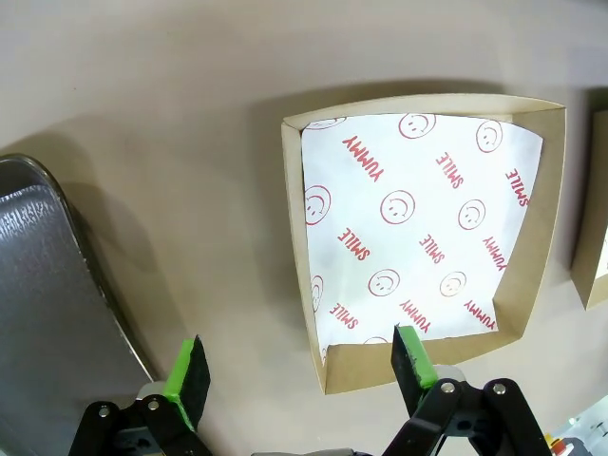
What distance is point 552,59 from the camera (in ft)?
0.451

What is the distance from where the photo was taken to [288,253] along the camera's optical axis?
169 millimetres

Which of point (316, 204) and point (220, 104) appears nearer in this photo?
point (220, 104)

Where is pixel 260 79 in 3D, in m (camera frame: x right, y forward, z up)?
(-0.018, 0.134, 0.064)

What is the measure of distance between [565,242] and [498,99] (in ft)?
0.456

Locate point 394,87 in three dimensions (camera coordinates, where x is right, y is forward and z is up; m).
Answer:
(0.041, 0.140, 0.064)

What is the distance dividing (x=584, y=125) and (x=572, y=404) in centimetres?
39.0

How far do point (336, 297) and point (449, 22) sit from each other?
0.152 meters

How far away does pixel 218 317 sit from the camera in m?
0.181

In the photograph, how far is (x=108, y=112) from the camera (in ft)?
0.428

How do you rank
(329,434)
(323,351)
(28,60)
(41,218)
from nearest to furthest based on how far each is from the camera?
(28,60) → (41,218) → (323,351) → (329,434)

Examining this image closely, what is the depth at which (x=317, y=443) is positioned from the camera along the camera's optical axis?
9.76 inches

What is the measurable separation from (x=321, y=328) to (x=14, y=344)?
0.219 metres

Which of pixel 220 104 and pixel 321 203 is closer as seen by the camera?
pixel 220 104

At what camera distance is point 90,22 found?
0.112 m

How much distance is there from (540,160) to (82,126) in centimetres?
22.3

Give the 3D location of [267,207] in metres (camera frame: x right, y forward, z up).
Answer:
(-0.017, 0.158, 0.011)

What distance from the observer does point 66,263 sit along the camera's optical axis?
154 millimetres

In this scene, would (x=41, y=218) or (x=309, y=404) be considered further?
(x=309, y=404)

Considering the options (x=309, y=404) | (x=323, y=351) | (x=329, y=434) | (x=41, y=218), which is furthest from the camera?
(x=329, y=434)

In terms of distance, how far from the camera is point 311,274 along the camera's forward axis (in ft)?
0.567

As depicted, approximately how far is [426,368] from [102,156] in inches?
6.31

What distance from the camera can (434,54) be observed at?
0.135m
